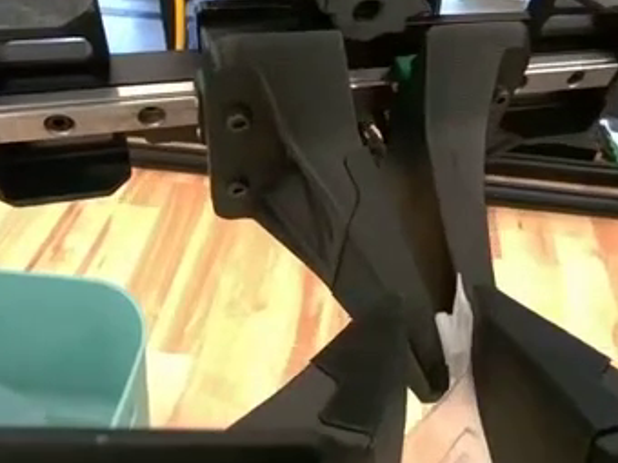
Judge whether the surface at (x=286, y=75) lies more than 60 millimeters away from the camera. Yes.
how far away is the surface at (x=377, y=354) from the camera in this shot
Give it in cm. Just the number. 7.6
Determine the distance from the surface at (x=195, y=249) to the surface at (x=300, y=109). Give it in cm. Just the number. 45.2
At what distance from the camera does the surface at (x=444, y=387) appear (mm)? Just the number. 116
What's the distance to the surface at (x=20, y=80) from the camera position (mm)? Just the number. 140
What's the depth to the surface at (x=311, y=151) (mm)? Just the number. 127
